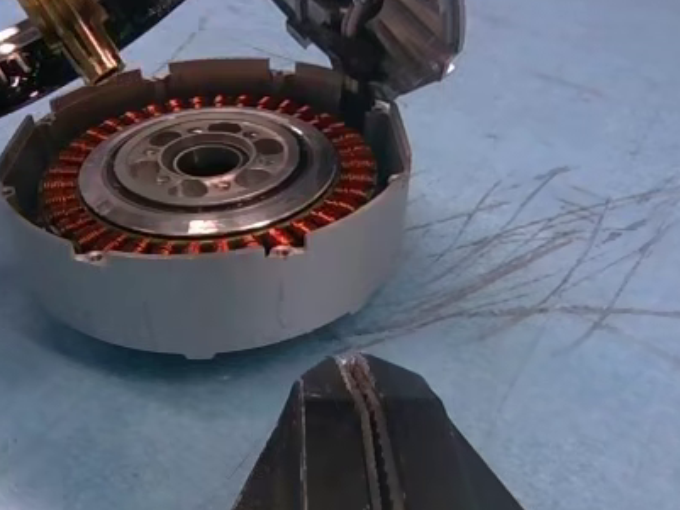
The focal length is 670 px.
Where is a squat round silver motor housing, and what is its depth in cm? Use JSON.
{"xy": [199, 307], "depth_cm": 12.8}
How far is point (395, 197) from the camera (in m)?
0.14
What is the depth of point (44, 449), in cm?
13.3
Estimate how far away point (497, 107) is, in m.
0.23
